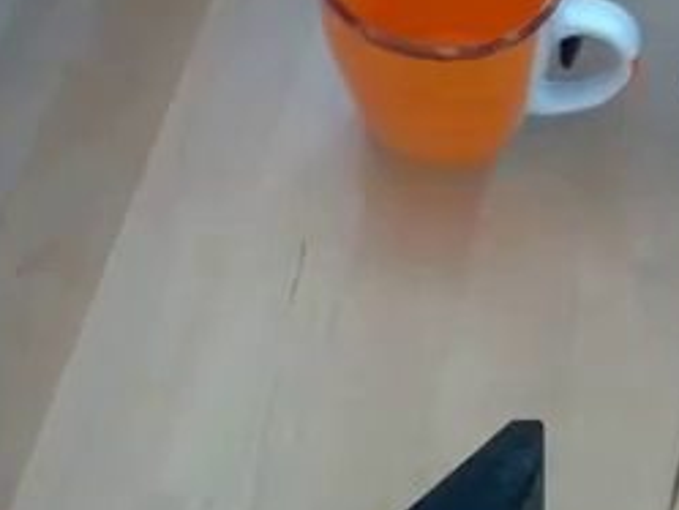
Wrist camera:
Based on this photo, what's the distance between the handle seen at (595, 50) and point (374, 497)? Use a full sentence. A string stretched from the handle seen at (595, 50) to point (374, 497) would measure 19.6 cm.
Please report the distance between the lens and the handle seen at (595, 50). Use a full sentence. The handle seen at (595, 50) appears at a camera distance of 34.7 cm.
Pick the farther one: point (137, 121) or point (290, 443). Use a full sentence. Comparing point (137, 121) with point (290, 443), the object at greater depth is point (137, 121).
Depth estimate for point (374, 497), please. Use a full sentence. The depth at point (374, 497) is 33.4 cm.
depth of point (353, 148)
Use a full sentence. The camera sees point (353, 148) at a depth of 39.6 cm.
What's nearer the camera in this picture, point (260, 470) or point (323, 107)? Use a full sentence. Of point (260, 470) and point (323, 107), the shallower in depth is point (260, 470).
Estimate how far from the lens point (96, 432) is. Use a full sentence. The depth of point (96, 432) is 35.6 cm.
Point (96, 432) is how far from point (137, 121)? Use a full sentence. The actual distance between point (137, 121) and point (96, 432) is close to 13.5 cm.
